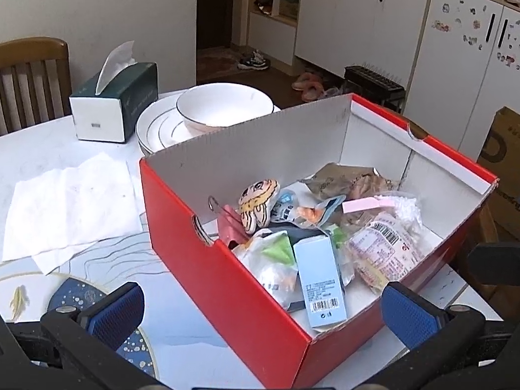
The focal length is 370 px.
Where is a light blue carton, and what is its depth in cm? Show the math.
Position in the image: (320, 278)
Edge pixels: (301, 285), (340, 276)
Size in pixels = √((340 − 301)² + (285 − 276)²) = 40 px
Real size ≈ 3.2 cm
Distance from the camera = focal length × real size ÷ size in pixels = 370 × 3.2 ÷ 40 = 29.6 cm
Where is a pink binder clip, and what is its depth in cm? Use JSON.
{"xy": [231, 226], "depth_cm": 36.3}
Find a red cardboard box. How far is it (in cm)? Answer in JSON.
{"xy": [218, 258], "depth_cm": 23.7}
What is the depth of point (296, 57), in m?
2.658
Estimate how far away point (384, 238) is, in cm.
31.4
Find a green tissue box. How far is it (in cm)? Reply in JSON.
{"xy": [114, 105], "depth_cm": 46.9}
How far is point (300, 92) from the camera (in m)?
2.518
